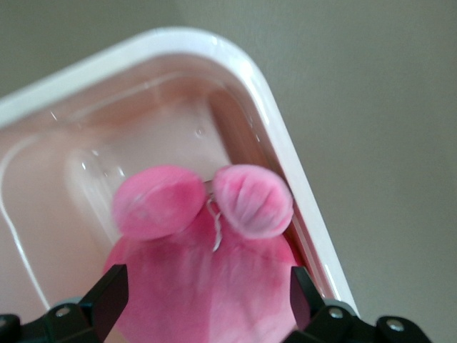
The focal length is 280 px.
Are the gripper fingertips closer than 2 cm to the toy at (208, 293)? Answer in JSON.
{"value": false}
